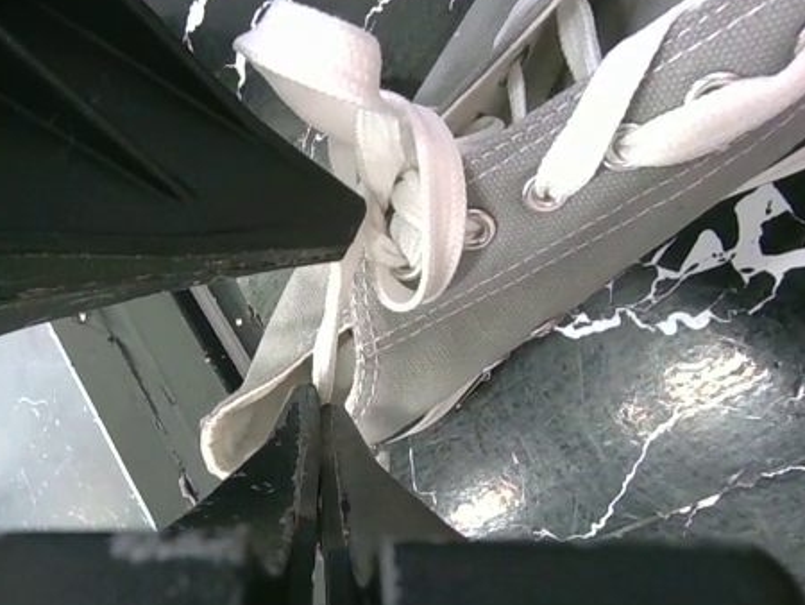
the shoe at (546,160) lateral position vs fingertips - Right 4.2 centimetres.
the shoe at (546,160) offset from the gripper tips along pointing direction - 2.6 centimetres.
